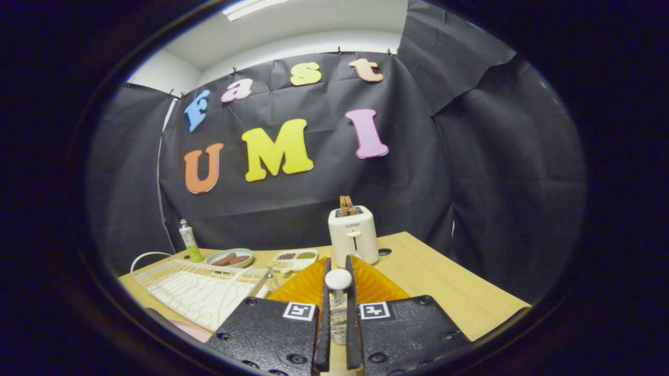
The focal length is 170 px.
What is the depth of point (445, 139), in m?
0.69
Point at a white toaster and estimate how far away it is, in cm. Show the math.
Position in the image: (352, 227)
Opposite edges: (331, 240), (375, 232)
Span in pixels = sqrt((375 - 331)**2 + (240 - 232)**2) = 45 px
Actual span ~ 11.1 cm
Depth = focal length * actual span / span in pixels = 170 * 11.1 / 45 = 41.9 cm
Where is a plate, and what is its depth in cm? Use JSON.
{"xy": [240, 251], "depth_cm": 59.4}
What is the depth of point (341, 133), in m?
0.76
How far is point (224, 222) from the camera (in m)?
0.72
